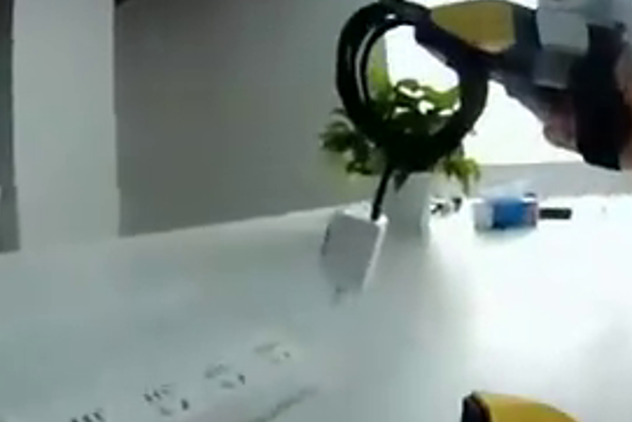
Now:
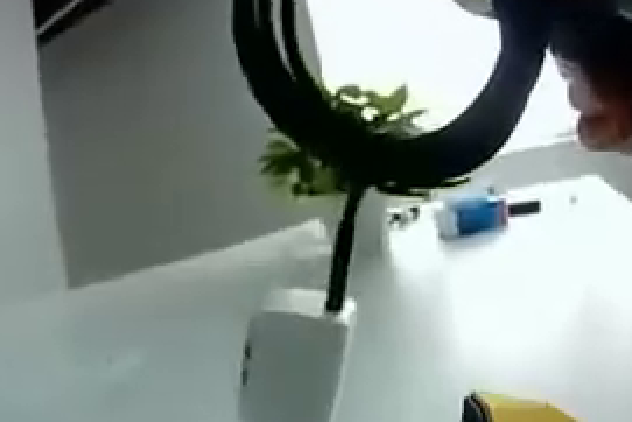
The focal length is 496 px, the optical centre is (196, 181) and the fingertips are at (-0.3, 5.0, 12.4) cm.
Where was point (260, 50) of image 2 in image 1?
[348, 84]
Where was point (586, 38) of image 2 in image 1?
[531, 86]
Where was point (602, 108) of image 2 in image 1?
[551, 122]
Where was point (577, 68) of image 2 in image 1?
[534, 99]
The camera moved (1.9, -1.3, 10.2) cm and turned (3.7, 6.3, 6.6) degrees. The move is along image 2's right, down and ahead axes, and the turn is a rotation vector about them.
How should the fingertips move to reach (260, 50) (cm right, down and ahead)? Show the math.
In image 1: (348, 84)
Lens distortion: too large to triangulate
Estimated depth ≈ 14.6 cm
Right of the camera = (x − centre x) × depth ÷ focal length = (260 − 196) × 14.6 ÷ 496 = 1.9 cm
Down from the camera = (y − centre y) × depth ÷ focal length = (50 − 181) × 14.6 ÷ 496 = -3.9 cm
From the fingertips = (right, down, depth) − fingertips = (1.9, -3.9, 14.6) − (-0.3, 5.0, 12.4) = (2.2, -8.9, 2.2) cm
Would closing now pinch that exact spot? no
